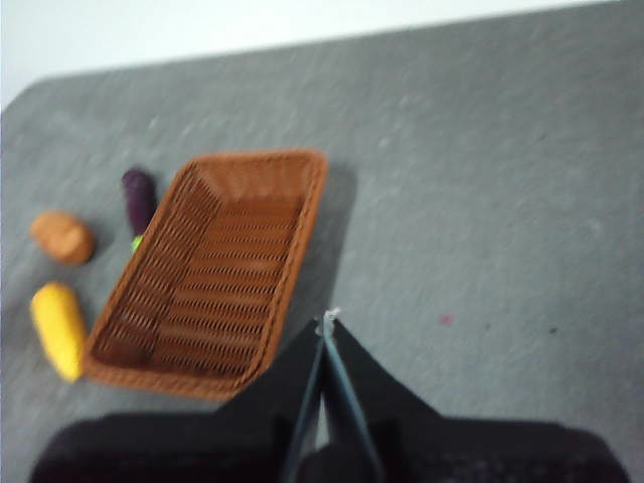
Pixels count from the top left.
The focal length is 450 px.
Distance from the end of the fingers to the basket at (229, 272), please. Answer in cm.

~39.1 cm.

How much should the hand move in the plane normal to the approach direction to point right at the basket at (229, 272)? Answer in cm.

Left 11.1 cm, down 14.5 cm.

